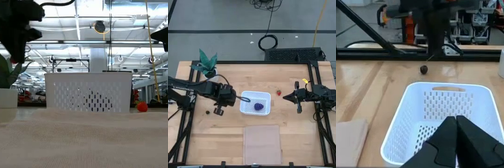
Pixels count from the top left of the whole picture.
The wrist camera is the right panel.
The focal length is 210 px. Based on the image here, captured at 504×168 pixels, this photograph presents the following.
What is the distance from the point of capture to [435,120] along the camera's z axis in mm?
422

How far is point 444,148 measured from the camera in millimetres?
68

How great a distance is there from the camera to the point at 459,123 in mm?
91

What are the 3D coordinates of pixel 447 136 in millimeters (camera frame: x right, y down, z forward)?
(11, 20, 77)

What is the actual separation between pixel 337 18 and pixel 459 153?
5377 mm

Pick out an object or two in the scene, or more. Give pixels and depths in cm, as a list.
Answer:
- small dark berry (424, 69): 64.4 cm
- white perforated container (420, 91): 40.0 cm

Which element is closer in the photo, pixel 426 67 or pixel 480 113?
pixel 480 113

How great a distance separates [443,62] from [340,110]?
38.8 cm

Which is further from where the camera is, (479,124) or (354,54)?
(354,54)

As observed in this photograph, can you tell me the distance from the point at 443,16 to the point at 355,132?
0.28 metres

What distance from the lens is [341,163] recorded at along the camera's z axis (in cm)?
33.8

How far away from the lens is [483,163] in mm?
59

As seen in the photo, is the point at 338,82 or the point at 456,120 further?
the point at 338,82

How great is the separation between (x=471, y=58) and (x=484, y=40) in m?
1.93

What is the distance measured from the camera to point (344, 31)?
391.4 cm

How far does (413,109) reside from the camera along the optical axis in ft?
1.29

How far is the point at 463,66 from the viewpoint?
694 mm

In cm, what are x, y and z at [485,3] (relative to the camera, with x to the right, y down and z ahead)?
(75.0, -91.4, 232.0)
